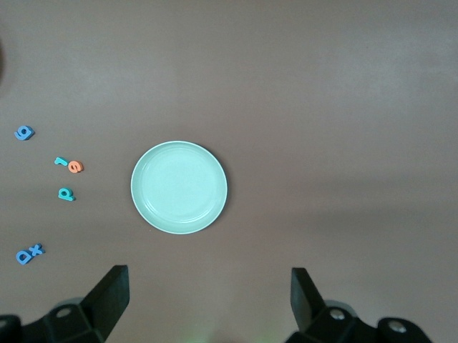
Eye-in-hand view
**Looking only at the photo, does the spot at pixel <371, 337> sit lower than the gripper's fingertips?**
yes

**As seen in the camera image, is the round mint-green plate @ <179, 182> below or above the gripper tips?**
above

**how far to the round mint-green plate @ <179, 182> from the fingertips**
43.8 cm

